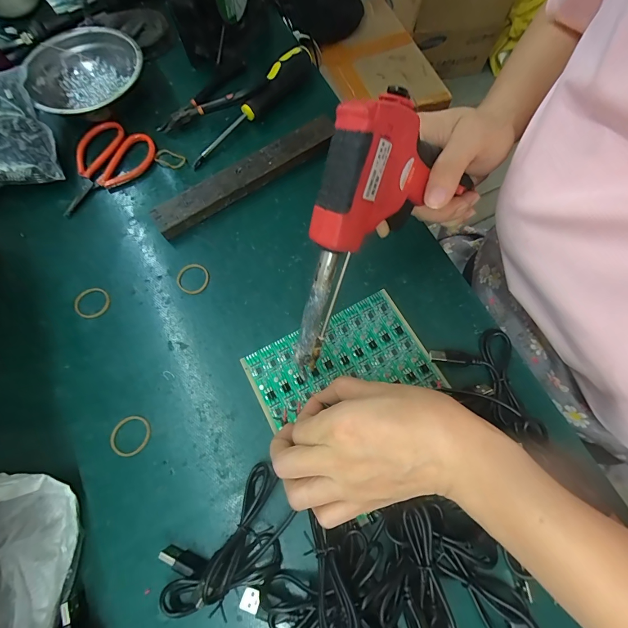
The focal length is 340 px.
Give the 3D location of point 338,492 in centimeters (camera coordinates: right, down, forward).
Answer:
(1.6, 11.1, 21.0)

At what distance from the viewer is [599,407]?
0.229 m

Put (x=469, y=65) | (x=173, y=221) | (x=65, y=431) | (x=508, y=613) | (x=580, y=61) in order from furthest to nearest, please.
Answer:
(x=469, y=65)
(x=173, y=221)
(x=65, y=431)
(x=508, y=613)
(x=580, y=61)

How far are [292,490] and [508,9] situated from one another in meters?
1.823

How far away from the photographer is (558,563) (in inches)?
6.79

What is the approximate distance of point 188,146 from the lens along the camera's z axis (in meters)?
0.370

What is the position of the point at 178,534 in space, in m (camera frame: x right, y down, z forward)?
(-0.098, 0.160, 0.245)

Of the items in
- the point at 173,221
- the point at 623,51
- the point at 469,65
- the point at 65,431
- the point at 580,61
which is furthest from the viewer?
the point at 469,65

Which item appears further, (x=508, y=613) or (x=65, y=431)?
(x=65, y=431)

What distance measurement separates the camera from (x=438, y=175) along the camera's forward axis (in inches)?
8.69

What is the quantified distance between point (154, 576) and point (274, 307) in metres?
0.215

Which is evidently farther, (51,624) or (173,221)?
(173,221)

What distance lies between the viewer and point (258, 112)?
0.370 metres

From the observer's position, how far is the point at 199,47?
39.0 cm

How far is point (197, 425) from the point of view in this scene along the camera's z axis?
0.891ft

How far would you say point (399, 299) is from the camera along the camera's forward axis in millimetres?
305

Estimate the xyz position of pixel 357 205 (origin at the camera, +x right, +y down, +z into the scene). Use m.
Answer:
(0.025, -0.063, 0.195)

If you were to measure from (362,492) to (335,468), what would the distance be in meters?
0.023

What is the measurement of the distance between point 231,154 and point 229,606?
1.317ft

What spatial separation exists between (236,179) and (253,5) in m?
0.236

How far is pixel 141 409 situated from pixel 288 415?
121mm

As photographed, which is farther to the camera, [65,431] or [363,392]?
[65,431]

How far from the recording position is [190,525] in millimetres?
247
